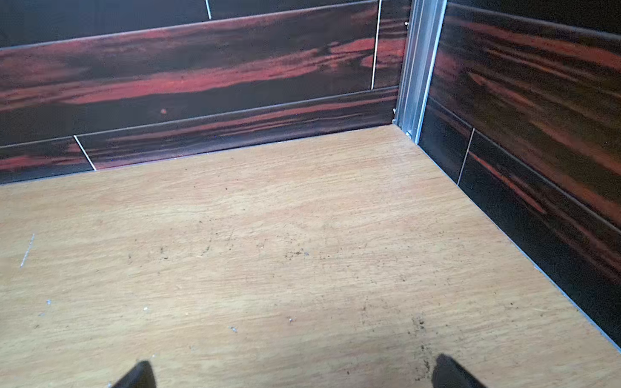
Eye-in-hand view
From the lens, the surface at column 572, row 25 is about 24 cm away.
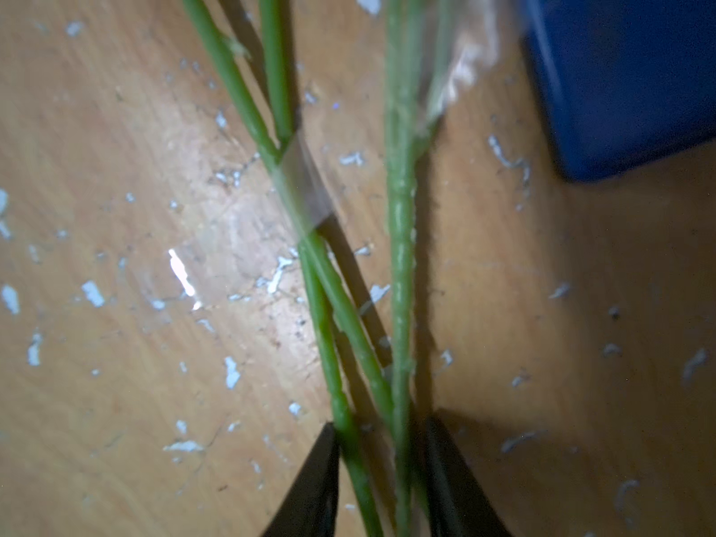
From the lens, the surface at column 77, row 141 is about 9 cm away.
